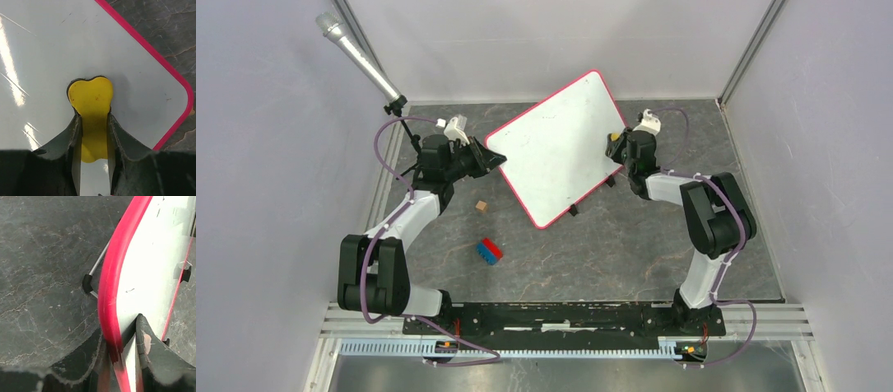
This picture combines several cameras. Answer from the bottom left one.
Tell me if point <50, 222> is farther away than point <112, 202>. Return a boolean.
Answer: false
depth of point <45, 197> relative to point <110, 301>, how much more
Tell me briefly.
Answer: By about 23.0 cm.
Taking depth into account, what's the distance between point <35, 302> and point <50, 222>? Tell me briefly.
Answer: Approximately 10.7 cm.
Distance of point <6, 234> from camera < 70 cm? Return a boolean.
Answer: true
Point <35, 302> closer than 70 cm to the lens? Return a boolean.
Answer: true
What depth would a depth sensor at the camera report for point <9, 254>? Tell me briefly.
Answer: Depth: 28.9 cm.
